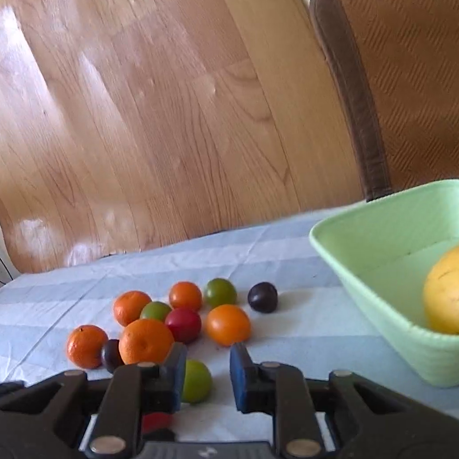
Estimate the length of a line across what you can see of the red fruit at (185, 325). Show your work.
Physical size ≈ 2.8 cm
Edges: (175, 308), (194, 339)
Size in pixels = sqrt((194 - 175)^2 + (339 - 308)^2) = 36 px
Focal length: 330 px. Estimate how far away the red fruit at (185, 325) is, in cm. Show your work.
Depth = focal length * physical size / size in pixels = 330 * 2.8 / 36 = 25.7 cm
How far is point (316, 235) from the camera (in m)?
0.24
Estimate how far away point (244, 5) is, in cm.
30.8
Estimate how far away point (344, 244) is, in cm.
24.6
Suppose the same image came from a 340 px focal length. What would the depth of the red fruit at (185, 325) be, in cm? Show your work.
Depth = focal length * physical size / size in pixels = 340 * 2.8 / 36 = 26.4 cm
